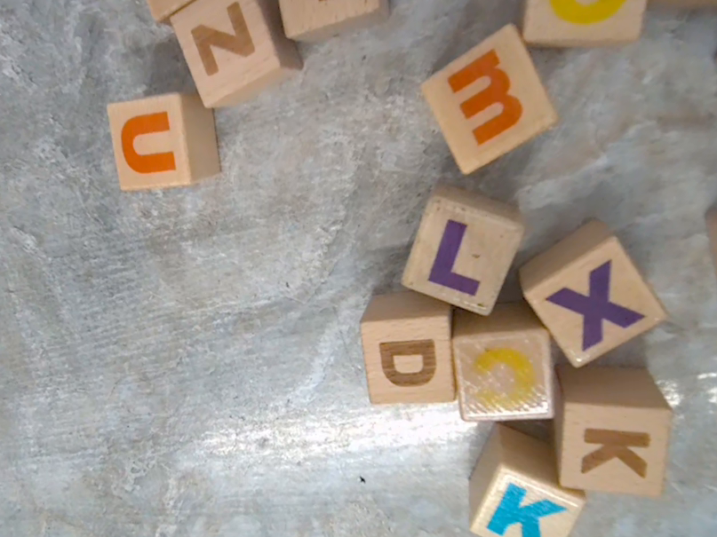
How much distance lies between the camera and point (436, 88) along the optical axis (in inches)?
7.36

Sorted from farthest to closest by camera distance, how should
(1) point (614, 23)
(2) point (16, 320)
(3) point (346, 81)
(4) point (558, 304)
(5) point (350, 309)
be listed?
(2) point (16, 320) > (5) point (350, 309) > (3) point (346, 81) > (4) point (558, 304) > (1) point (614, 23)

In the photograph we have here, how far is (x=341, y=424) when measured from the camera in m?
0.253

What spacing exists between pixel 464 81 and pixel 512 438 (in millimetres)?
121

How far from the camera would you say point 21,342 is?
27.2 cm

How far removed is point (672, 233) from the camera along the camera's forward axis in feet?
0.707

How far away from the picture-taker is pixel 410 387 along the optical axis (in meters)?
0.211

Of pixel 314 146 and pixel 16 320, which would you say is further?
pixel 16 320

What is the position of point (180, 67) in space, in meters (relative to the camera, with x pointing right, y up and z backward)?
(-0.070, 0.072, -0.229)

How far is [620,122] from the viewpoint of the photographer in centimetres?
21.0

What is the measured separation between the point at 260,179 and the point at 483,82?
3.58 inches

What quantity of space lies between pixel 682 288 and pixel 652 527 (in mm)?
88

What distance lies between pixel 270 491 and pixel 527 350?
0.135 metres

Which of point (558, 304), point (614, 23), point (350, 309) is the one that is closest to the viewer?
point (614, 23)

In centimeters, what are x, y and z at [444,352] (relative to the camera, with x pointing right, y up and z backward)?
(2.7, -2.7, -20.6)

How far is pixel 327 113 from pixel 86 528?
23.6 centimetres

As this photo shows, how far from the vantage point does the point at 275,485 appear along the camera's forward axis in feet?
0.873

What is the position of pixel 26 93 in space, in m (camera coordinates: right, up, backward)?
(-0.142, 0.070, -0.242)

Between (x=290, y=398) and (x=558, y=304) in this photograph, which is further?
(x=290, y=398)

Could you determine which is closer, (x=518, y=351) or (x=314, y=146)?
(x=518, y=351)

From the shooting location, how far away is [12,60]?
23.9 centimetres

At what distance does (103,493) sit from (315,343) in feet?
0.469

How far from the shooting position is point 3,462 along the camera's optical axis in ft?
0.965
